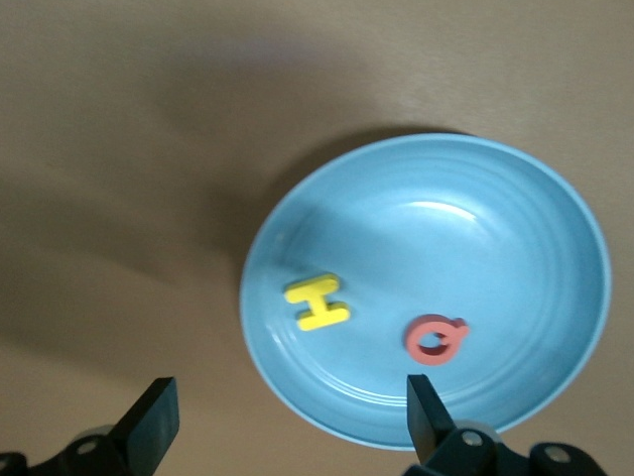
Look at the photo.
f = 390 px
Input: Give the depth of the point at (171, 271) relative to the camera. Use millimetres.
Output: ~238mm
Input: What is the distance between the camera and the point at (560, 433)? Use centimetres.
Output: ~26.6cm
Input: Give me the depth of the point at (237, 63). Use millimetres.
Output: ~195mm
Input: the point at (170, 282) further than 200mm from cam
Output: yes
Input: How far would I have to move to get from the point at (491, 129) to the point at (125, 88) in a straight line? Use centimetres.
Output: ~19.1cm
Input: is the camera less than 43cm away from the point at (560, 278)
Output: yes
